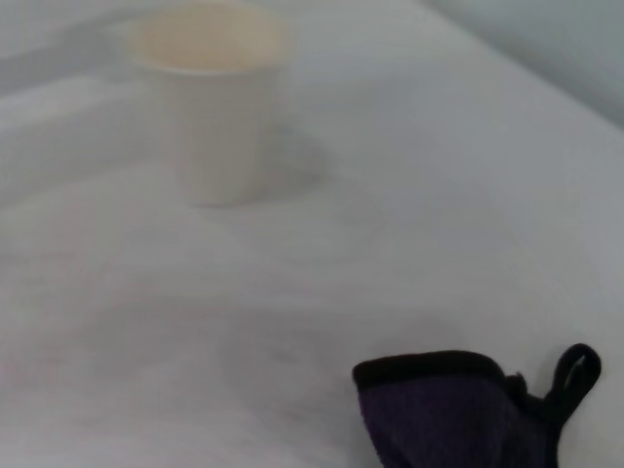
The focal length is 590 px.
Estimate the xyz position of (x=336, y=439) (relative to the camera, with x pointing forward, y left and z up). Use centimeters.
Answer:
(21.9, -0.7, -7.5)

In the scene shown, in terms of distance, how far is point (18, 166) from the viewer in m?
0.312

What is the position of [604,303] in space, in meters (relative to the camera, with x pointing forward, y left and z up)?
(0.268, -0.128, -0.031)

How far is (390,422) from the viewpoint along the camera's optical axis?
20.8cm

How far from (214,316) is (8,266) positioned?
0.098 metres

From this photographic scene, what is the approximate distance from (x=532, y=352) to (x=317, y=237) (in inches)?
4.27

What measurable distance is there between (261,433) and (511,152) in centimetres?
21.5

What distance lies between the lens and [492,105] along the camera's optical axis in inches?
14.58

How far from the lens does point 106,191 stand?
0.302m

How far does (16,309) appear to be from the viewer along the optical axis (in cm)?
25.3

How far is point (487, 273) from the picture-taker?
0.275 meters

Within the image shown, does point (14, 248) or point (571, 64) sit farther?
point (571, 64)

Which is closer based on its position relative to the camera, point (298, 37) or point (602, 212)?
point (602, 212)

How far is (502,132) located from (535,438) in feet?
0.637

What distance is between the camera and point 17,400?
0.741 feet

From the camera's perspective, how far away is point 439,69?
39.6 cm
